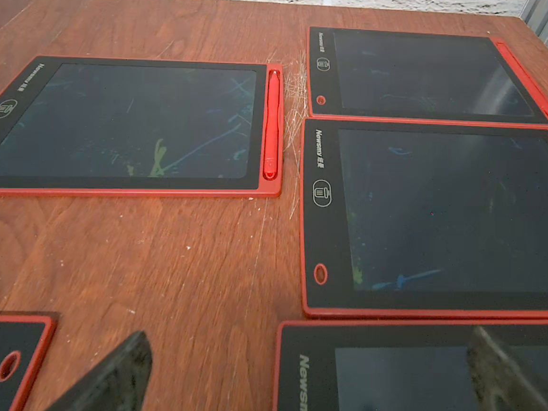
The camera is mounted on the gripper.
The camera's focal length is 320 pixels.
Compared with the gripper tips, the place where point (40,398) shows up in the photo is lower.
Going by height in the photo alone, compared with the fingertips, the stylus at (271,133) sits higher.
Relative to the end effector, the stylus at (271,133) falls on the left.
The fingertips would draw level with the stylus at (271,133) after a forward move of 158 mm.
